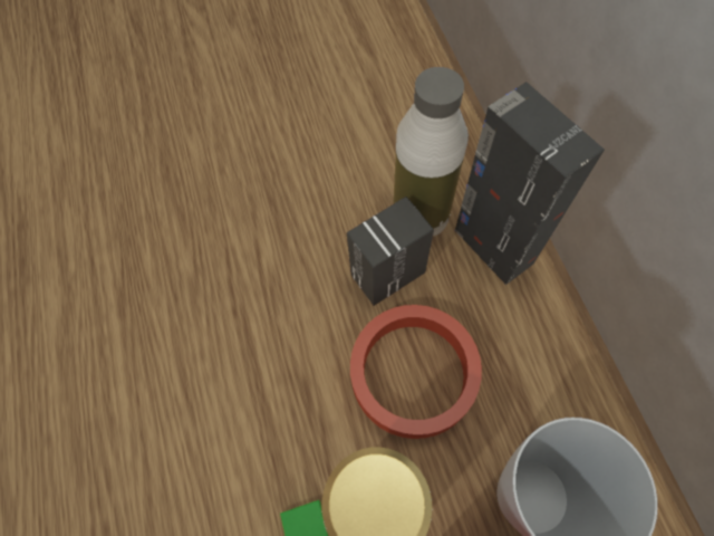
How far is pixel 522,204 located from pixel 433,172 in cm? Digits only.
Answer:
6
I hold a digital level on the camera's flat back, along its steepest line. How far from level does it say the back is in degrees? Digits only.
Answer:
24
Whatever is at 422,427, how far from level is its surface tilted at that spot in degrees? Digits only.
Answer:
1
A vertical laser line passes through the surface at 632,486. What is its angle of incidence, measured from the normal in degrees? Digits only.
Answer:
85
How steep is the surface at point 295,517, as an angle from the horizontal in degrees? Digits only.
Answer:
0
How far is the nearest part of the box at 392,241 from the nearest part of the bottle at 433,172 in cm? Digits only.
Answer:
1
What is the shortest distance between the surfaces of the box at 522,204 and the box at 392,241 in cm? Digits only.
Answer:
4
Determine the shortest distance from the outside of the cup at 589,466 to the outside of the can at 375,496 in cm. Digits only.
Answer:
5
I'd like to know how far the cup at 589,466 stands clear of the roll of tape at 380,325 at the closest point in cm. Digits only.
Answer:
4
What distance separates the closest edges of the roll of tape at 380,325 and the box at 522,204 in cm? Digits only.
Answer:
6
